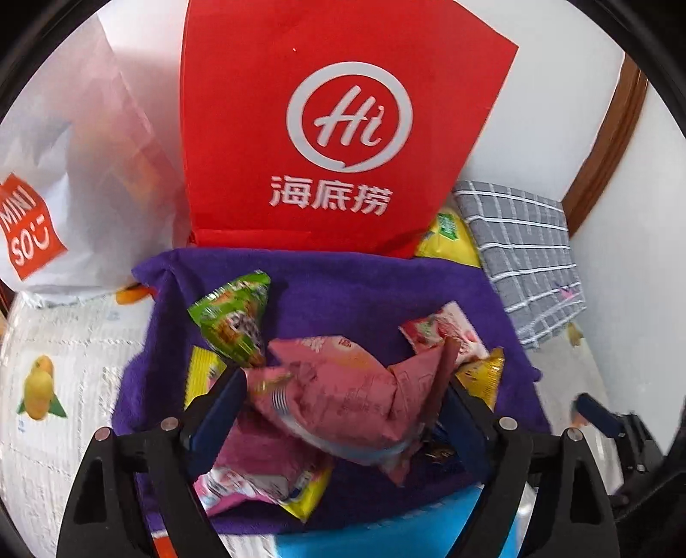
Prompt: What's the z-distance of the point at [558, 355] from the camera? Reply in plain English.
Response: The camera is 28.5 cm from the point at [558, 355].

Prompt: What's the z-distance of the point at [300, 447] from the camera? Reply in plain English.
Response: The camera is 11.1 cm from the point at [300, 447].

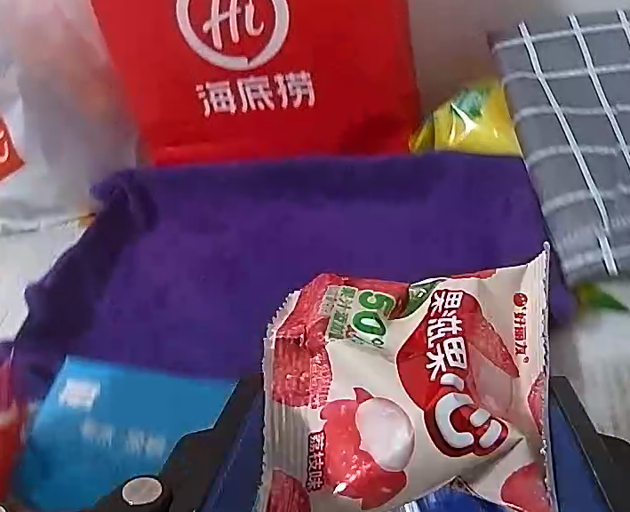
Prompt: What's the z-distance of the point at [233, 153] from the camera? Reply in plain English.
Response: The camera is 43.8 cm from the point at [233, 153].

Prompt: What's the z-distance of the point at [386, 25] from the camera? Reply in plain English.
Response: The camera is 34.4 cm from the point at [386, 25].

